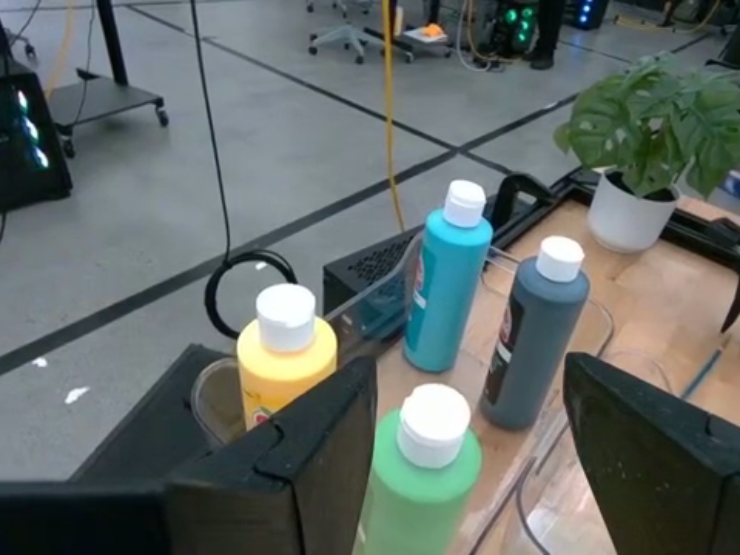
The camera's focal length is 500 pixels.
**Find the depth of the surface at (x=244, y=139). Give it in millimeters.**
2727

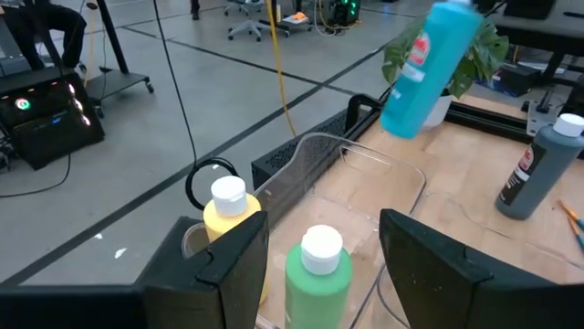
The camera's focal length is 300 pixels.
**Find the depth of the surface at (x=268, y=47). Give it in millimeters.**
3881

